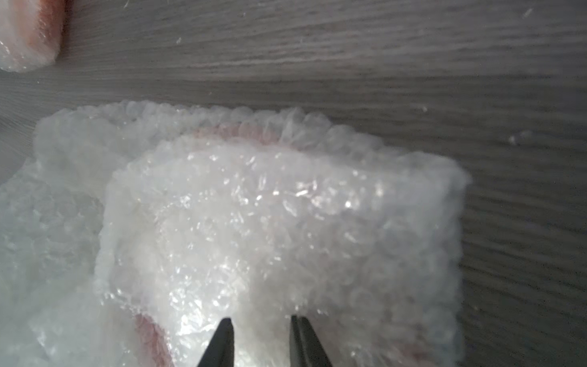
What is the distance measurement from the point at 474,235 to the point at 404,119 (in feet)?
0.125

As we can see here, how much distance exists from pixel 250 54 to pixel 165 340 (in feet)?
0.409

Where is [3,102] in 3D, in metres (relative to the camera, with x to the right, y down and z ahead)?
(-0.436, -0.114, 0.365)

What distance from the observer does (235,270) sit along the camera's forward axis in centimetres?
9.8

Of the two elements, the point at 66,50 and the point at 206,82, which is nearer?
the point at 206,82

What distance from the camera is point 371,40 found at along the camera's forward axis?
0.093 metres

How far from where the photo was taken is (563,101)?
2.82 inches

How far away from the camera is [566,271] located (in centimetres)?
7.5

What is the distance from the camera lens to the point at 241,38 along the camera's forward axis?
0.402ft

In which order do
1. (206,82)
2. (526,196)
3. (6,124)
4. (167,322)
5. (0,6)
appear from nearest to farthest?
(526,196)
(167,322)
(206,82)
(0,6)
(6,124)

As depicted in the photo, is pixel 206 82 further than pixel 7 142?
No

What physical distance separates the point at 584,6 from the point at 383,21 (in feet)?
0.153

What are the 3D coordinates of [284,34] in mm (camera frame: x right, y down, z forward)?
(-4, -58, 111)

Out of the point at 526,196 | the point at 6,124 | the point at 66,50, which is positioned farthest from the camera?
the point at 6,124

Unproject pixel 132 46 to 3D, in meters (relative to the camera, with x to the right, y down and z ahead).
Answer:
(-0.110, -0.087, 0.173)

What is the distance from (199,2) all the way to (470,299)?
16.7 cm

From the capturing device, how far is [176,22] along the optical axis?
0.147 metres

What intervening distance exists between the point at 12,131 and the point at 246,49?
1.432 ft

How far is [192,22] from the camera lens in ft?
0.460

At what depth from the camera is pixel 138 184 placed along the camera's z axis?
0.355 ft

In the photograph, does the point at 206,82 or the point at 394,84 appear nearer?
the point at 394,84

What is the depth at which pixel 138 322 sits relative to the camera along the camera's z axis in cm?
12.2

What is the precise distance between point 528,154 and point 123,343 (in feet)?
0.567
